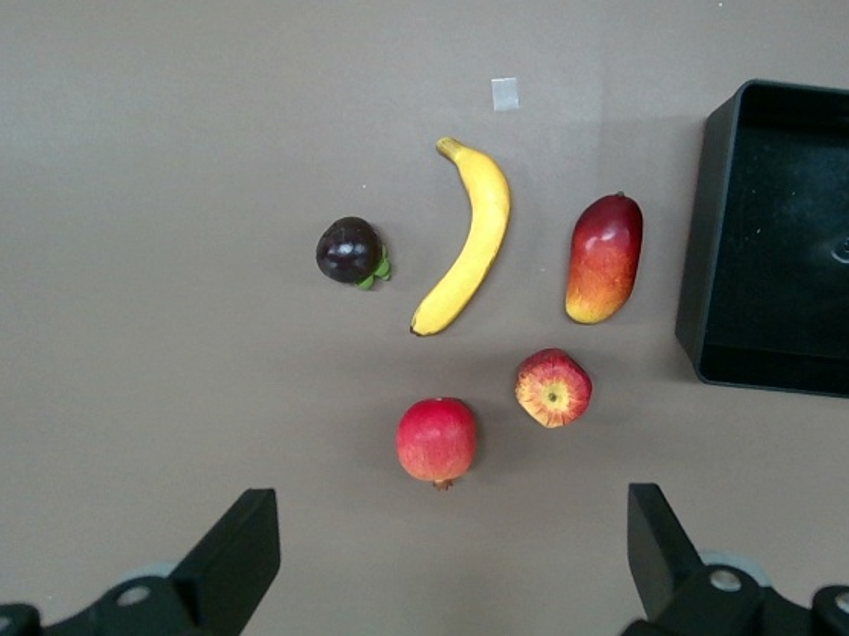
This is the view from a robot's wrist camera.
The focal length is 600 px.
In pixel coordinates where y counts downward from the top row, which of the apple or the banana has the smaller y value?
The banana.
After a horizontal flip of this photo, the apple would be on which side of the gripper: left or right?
Left.
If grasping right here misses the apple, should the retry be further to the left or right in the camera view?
Right.
